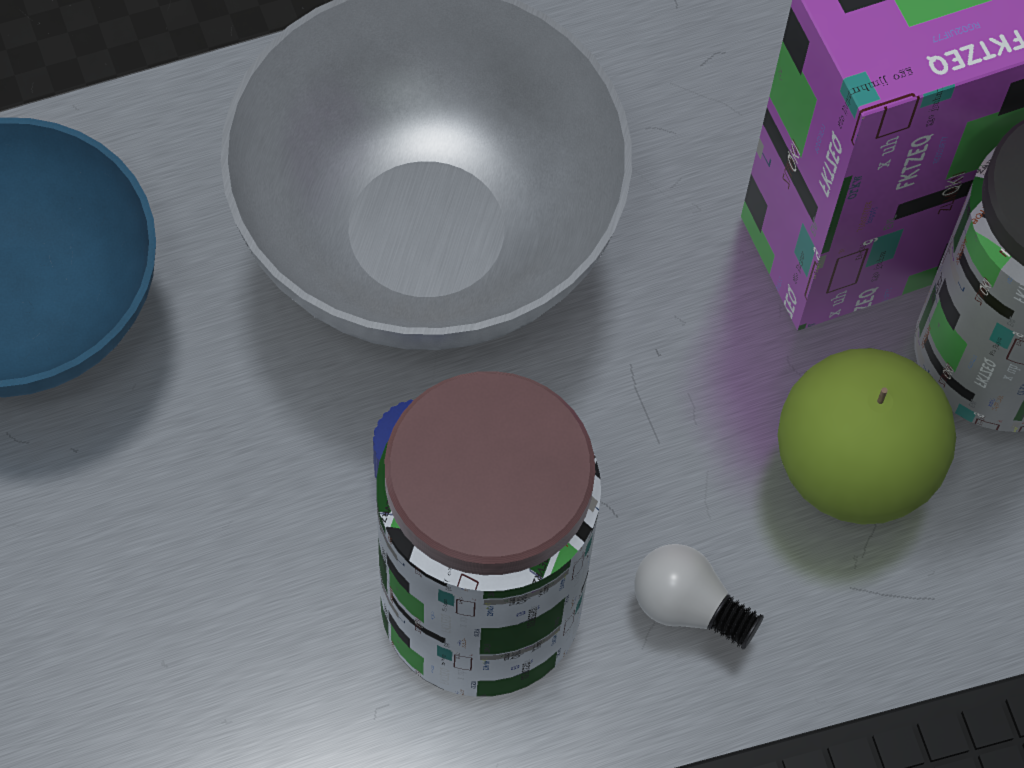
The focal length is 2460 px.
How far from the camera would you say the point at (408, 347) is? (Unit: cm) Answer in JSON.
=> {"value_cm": 101.1}
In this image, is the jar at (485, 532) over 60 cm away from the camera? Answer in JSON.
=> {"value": true}
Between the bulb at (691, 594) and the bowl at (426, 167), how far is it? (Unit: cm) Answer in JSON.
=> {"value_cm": 24.0}
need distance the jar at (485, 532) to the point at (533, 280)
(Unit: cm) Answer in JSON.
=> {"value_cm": 21.6}
